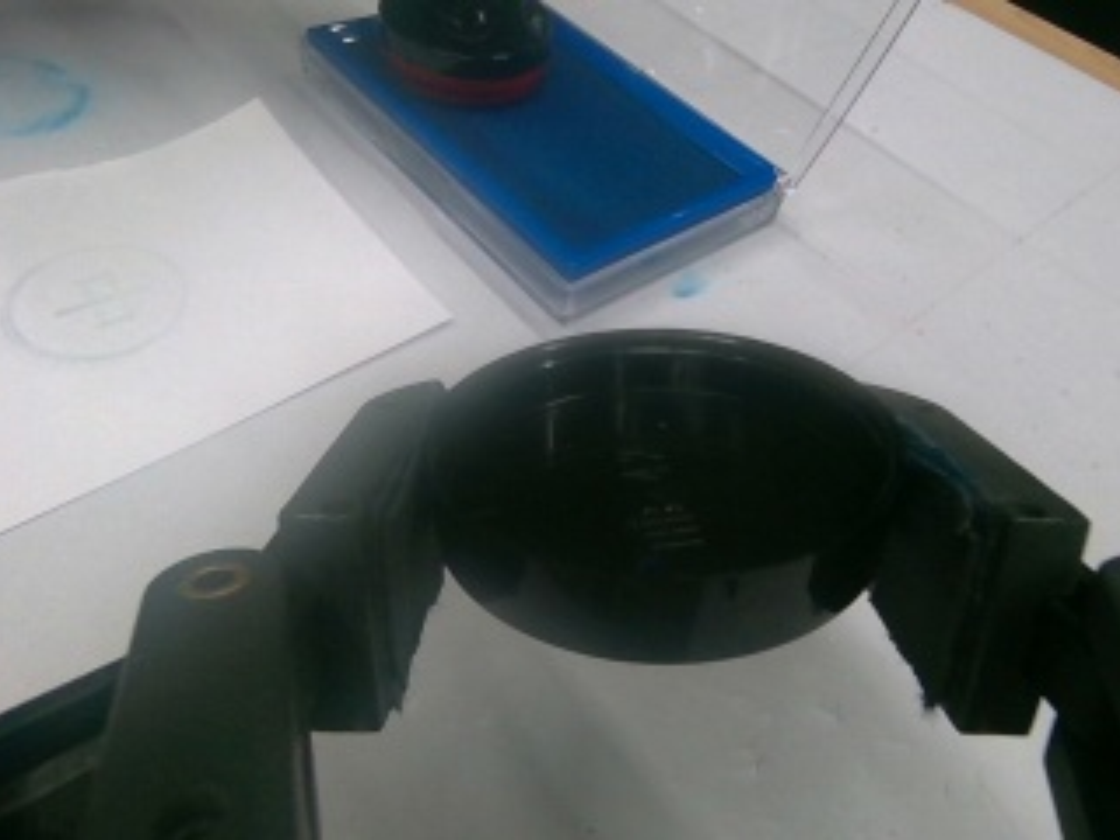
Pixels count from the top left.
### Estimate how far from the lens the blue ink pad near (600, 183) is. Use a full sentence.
The image puts the blue ink pad near (600, 183) at a depth of 21.3 cm.

